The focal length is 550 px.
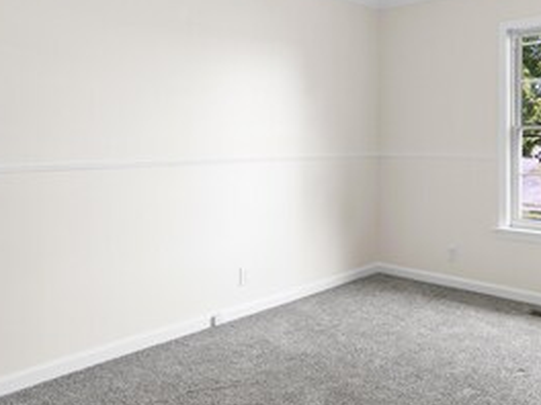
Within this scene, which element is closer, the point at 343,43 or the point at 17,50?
the point at 17,50

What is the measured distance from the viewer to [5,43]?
2.95m

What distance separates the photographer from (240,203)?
4052 mm

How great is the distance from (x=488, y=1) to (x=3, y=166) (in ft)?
11.6

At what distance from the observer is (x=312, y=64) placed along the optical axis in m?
4.41

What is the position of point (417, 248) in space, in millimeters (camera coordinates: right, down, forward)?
(1329, 402, 4806)

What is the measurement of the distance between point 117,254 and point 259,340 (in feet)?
3.29

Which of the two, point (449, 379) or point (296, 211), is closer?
point (449, 379)

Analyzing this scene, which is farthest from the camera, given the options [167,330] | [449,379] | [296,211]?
[296,211]

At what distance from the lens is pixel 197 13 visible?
3.65m

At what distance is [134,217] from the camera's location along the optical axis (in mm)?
3523

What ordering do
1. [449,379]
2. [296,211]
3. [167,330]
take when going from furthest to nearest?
[296,211]
[167,330]
[449,379]

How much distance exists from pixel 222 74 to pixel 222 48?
0.60 ft

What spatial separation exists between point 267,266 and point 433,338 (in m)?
1.36

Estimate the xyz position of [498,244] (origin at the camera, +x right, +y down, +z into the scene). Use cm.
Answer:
(183, 33, 418)

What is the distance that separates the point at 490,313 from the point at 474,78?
186 centimetres

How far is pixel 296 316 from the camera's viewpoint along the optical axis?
4.03 metres

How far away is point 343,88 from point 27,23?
98.5 inches

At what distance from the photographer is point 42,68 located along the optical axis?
309cm

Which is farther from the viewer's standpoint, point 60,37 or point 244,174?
point 244,174

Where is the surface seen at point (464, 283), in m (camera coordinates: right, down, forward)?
(1.63, 0.67, 4.44)

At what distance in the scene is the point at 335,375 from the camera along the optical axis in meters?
3.04

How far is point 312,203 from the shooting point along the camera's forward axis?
14.9ft
